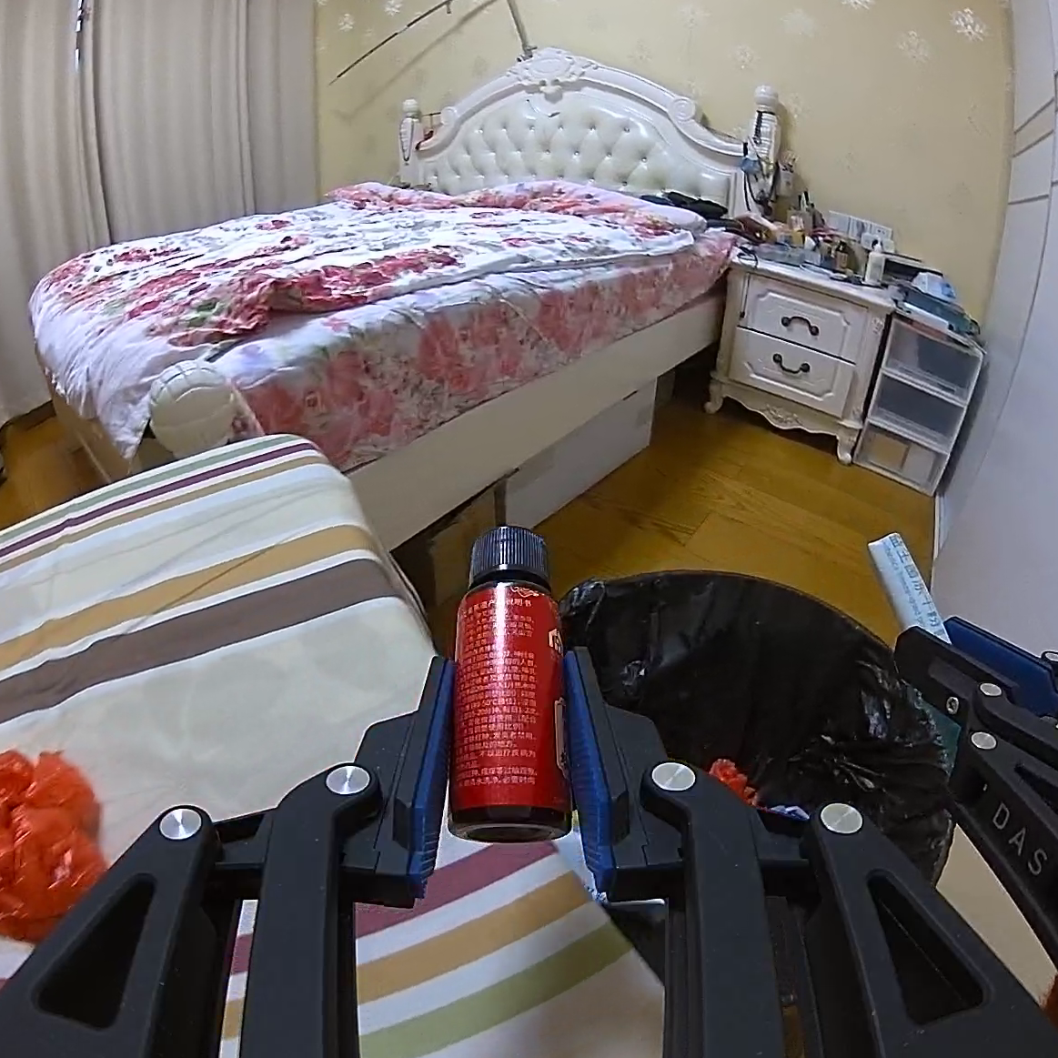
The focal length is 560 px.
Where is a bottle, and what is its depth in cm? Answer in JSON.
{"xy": [508, 755], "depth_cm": 9.3}
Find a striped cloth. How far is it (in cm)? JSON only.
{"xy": [205, 628], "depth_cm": 22.0}
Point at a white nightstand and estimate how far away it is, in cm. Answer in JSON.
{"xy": [801, 336], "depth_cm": 144.5}
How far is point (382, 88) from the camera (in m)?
2.30
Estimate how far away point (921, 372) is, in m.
1.30
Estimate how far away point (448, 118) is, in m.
2.14
